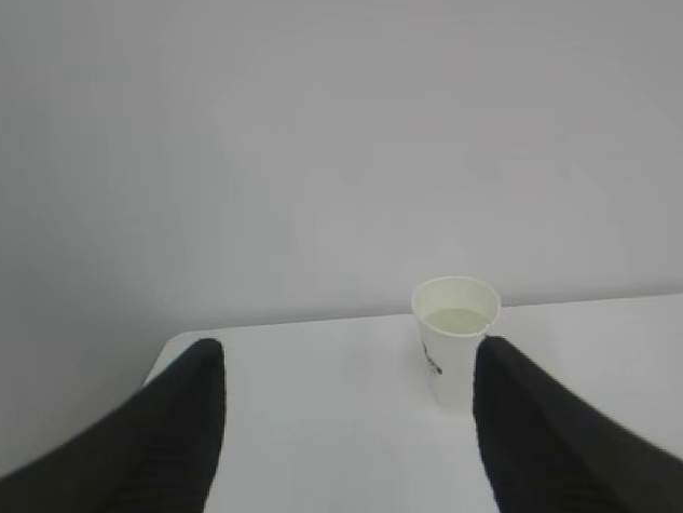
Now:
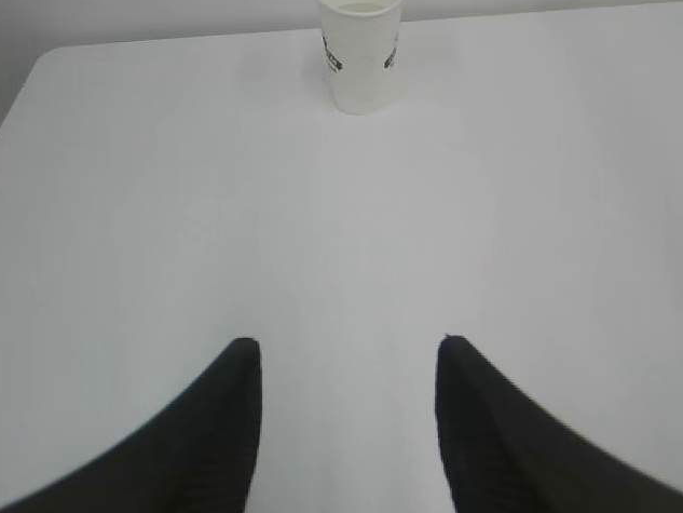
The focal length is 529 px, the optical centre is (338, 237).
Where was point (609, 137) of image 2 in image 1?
out of view
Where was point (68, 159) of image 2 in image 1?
hidden
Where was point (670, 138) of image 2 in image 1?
out of view
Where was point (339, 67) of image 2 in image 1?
[439, 372]
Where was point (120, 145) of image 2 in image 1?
[227, 443]
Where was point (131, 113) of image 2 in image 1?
[239, 406]
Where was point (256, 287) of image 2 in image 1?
out of view
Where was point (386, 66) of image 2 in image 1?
hidden
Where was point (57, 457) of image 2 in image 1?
out of view
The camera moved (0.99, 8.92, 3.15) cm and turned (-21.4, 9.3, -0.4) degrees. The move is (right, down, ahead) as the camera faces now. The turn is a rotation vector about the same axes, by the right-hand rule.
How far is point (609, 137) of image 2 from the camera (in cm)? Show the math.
Same point in image 1: out of view, so can't triangulate
Estimated depth ~ 47.6 cm
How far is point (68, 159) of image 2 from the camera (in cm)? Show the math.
Same point in image 1: hidden, so can't triangulate
Estimated depth ~ 50.9 cm
